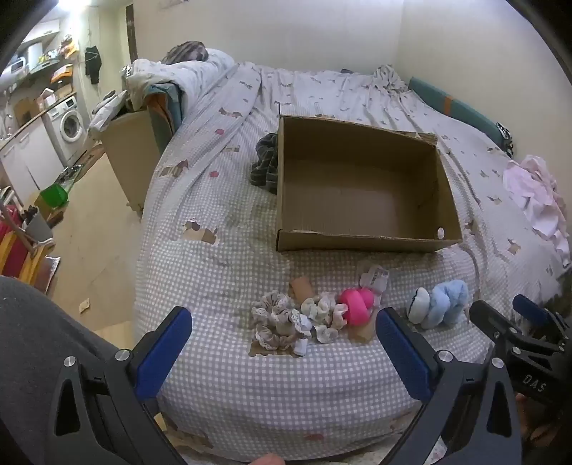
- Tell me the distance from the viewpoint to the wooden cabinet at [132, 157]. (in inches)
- It's roughly 27.5 in from the lens.
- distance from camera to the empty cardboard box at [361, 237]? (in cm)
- Close to 24.8 cm.
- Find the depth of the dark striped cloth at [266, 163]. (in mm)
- The camera is 399 mm from the dark striped cloth at [266, 163].
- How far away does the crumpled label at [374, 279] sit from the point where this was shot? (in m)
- It's roughly 0.284 m from the lens.
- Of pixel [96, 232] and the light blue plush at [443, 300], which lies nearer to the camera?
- I'd say the light blue plush at [443, 300].
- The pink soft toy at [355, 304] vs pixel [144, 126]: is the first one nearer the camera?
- Yes.
